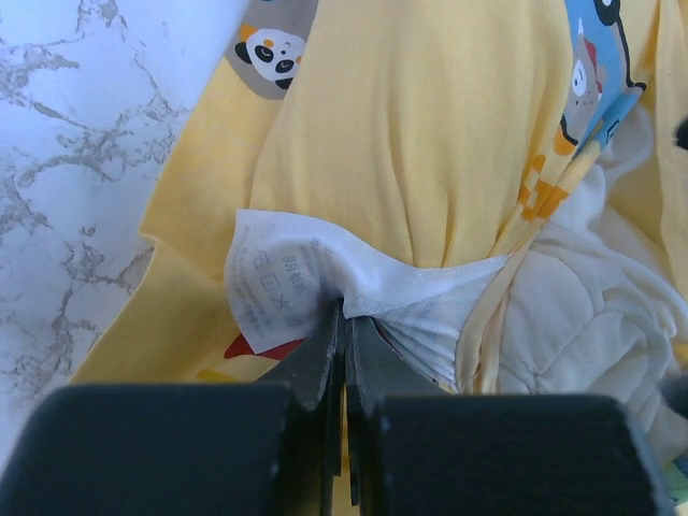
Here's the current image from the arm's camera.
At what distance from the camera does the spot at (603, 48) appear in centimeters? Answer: 13.2
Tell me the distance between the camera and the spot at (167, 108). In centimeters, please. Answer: 15.0
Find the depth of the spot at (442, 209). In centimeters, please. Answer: 11.2
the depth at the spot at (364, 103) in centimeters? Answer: 11.4
